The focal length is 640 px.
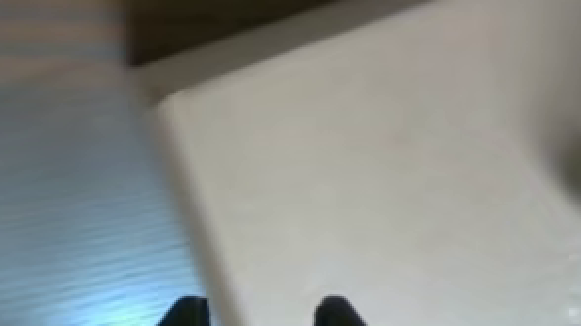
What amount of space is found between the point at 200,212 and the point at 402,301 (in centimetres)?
7.2

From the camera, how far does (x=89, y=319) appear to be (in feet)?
0.951

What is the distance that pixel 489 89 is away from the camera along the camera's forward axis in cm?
21.5

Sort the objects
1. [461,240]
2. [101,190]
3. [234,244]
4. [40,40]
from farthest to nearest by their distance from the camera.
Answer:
[101,190]
[40,40]
[461,240]
[234,244]

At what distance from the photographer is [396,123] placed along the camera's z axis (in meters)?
0.205

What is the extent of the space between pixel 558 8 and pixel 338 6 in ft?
0.316

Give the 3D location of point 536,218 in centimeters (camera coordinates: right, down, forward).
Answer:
(8.3, 1.8, 22.3)

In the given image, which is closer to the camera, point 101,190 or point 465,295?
point 465,295

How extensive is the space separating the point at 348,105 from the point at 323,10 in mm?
96

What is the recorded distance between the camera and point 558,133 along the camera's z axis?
0.733 ft

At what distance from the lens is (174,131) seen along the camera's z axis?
0.181 m

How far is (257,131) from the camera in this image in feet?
0.622

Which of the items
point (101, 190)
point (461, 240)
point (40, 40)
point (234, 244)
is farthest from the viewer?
point (101, 190)

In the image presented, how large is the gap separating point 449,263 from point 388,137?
47 mm

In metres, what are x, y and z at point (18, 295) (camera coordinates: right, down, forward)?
(-0.117, 0.057, 0.276)

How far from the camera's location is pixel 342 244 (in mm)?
206

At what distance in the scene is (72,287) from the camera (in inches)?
11.17

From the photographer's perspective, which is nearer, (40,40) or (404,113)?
(404,113)

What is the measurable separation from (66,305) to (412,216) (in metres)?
0.163

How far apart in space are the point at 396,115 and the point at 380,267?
0.159ft

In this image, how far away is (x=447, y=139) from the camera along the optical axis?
0.695 ft

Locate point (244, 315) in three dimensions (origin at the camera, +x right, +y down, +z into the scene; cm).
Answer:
(-1.4, 4.6, 19.9)
